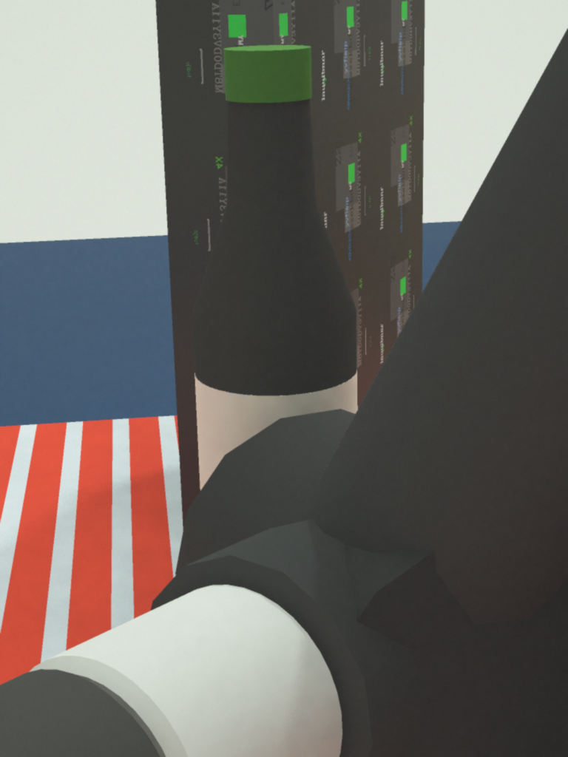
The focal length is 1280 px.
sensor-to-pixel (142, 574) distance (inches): 22.5
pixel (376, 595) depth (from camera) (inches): 12.8
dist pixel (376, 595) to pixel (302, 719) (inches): 1.5
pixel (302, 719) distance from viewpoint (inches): 12.1
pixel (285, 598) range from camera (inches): 12.9
